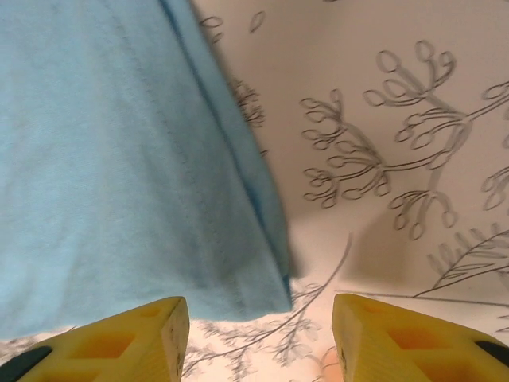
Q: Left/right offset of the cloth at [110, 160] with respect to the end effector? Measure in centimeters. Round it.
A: Maybe 6cm to the left.
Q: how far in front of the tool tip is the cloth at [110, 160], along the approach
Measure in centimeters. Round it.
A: 4cm.
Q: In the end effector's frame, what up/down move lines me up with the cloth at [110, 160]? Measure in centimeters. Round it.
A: Move the gripper 3cm up.
